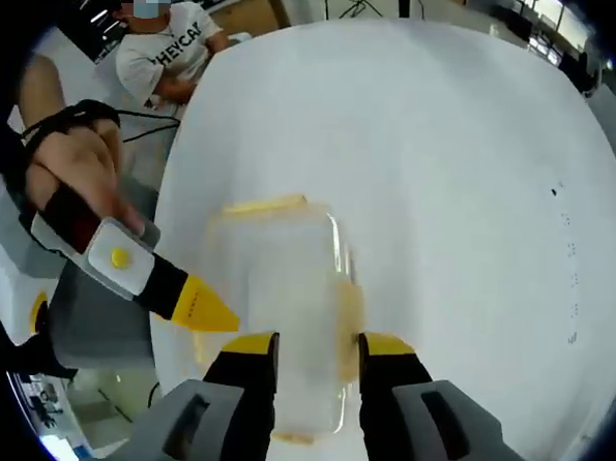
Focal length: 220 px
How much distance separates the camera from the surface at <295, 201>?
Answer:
Looks like 227 millimeters.
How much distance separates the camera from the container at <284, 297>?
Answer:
Looks like 204 millimeters.
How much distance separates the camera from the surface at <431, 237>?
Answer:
Looks like 186 millimeters.
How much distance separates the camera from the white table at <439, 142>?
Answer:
Looks like 207 millimeters.
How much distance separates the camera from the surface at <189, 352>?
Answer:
Looks like 213 millimeters.
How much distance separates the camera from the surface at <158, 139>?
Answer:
Looks like 319 millimeters.
